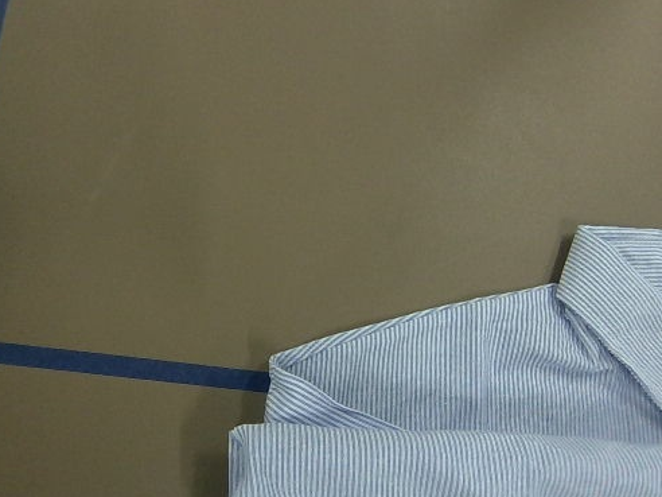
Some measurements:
**In three-dimensional space, how far apart are pixel x=474, y=253 and pixel x=229, y=323 in cm? Roughly is fine.**
~14 centimetres

**What's the camera's distance to pixel x=84, y=384 in cm? Roughly is fine.**
~29 centimetres

**what is distance between pixel x=84, y=384 and pixel x=419, y=47
Give it in cm. Roughly is fine.**
~25 centimetres

**What is the true 3D distance from pixel x=389, y=459 to pixel x=172, y=398 in cm? Roughly is fine.**
~11 centimetres

**Depth to pixel x=419, y=47, please. Give it in cm. Roughly is fine.**
~36 centimetres

**How far from the camera would you say pixel x=172, y=398 is in cm? Roughly is fine.**
~30 centimetres

**Estimate how far from the lens pixel x=229, y=323 is. Give it in cm. Roughly is fine.**
~31 centimetres

